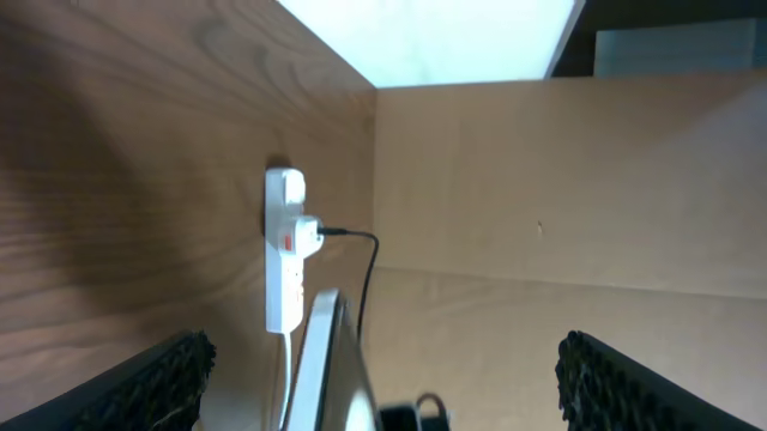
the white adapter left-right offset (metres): left 0.11
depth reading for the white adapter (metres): 0.45
